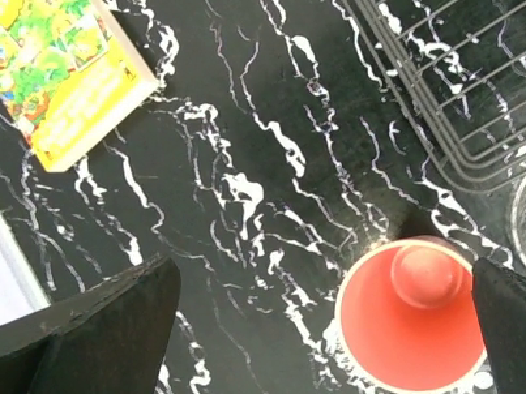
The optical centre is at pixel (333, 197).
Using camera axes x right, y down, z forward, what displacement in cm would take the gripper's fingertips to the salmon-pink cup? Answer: (5.7, 7.0, 24.1)
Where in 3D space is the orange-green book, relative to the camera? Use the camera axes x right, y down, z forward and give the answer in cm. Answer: (-23.7, -11.1, 44.8)
